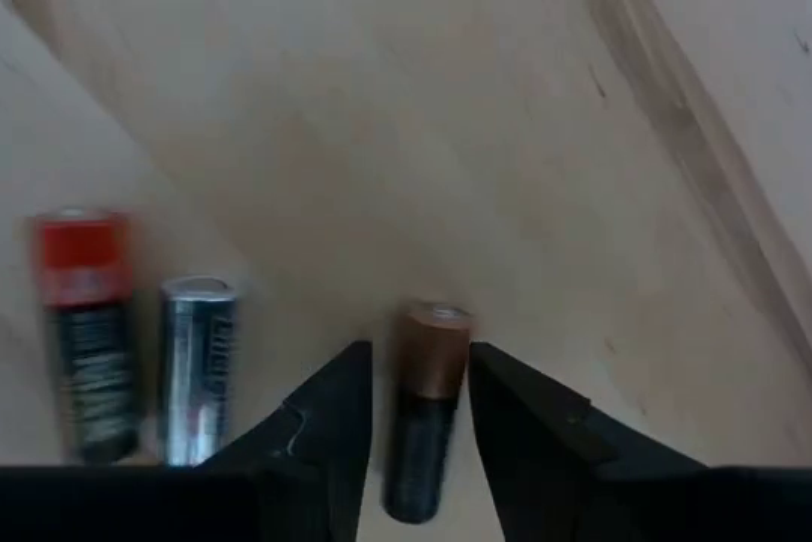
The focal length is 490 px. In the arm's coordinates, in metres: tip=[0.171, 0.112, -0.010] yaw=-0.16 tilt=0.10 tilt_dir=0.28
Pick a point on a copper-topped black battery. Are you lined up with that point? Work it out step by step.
Copper-topped black battery: pixel (424, 395)
Going straight down, the gripper lands at: (424, 356)
Gap right in the picture ≈ -0.001 m
Gap up in the picture ≈ -0.005 m
Picture right, in the arm's axes = (cos(yaw), sin(yaw)) = (cos(-0.16), sin(-0.16)) = (0.987, -0.159)
Picture up, in the arm's axes = (-sin(yaw), cos(yaw)) = (0.159, 0.987)
Move = gap right × picture right + gap up × picture up = -0.001 × (0.987, -0.159) + (-0.005) × (0.159, 0.987) = (-0.002, -0.005) m
Target = tip + move = (0.171, 0.112) + (-0.002, -0.005) = (0.169, 0.107) m
Length of the move = √((-0.002)² + (-0.005)²) = 0.005 m
Lined up (within 0.02 m)? 0.005 < 0.02, so yes
